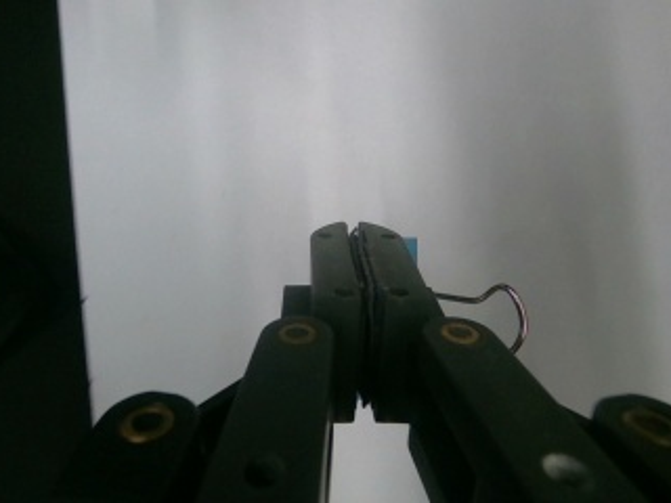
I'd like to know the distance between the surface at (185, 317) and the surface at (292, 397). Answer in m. Best guess: 0.150m.
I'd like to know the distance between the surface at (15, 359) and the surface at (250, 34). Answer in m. Best guess: 0.263m.
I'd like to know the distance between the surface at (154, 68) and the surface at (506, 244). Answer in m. Best guess: 0.175m.
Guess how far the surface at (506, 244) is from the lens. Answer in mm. Looks like 192mm.
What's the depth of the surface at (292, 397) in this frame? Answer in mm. I'd estimate 61mm.
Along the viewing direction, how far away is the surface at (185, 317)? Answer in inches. 7.8in, roughly.
